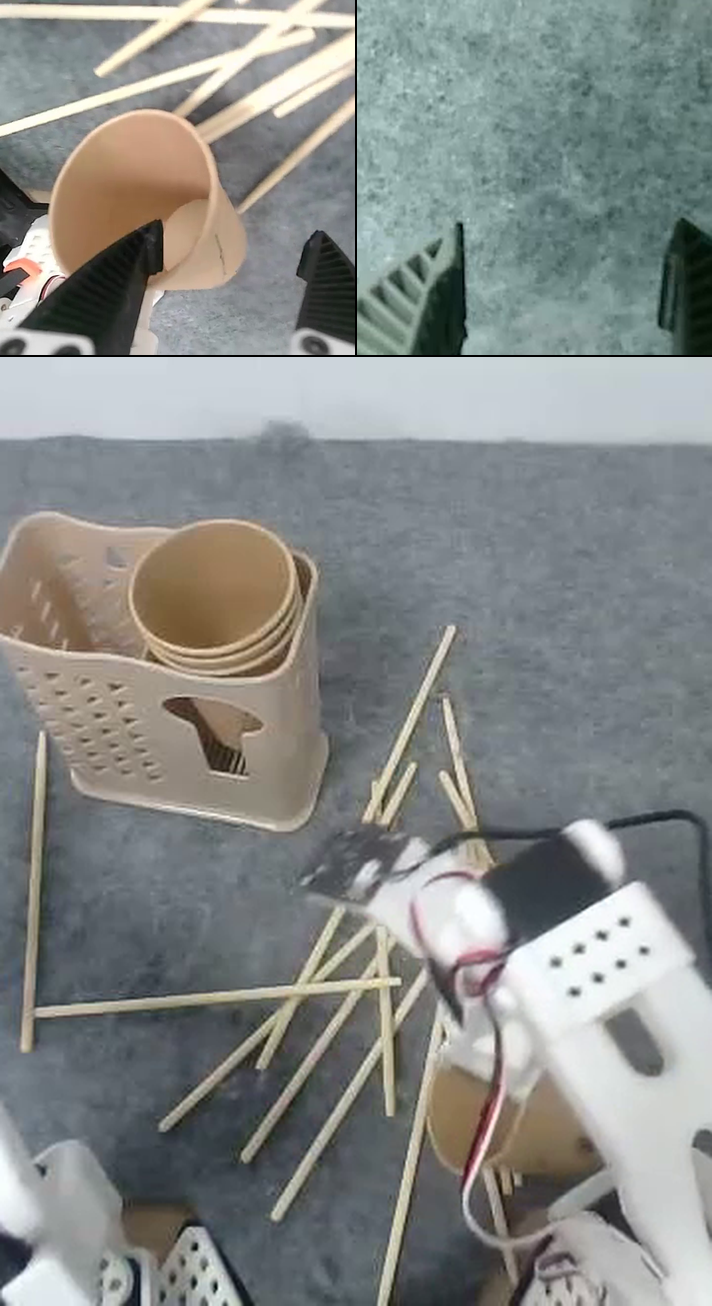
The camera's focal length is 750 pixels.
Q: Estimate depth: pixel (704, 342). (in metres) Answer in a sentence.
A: It's 0.094 meters away.
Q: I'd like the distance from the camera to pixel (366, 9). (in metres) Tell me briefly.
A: Roughly 0.120 meters from the viewpoint.
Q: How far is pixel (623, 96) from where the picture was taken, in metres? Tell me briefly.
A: 0.120 meters or so.
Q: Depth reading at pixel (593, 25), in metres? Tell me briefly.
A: Roughly 0.117 meters from the viewpoint.
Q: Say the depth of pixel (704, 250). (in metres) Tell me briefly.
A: Roughly 0.111 meters.
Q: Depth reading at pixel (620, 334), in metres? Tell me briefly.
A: Roughly 0.129 meters from the viewpoint.
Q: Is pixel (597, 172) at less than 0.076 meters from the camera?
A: No
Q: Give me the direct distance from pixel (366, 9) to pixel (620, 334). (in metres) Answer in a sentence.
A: I'd say 0.069 meters.
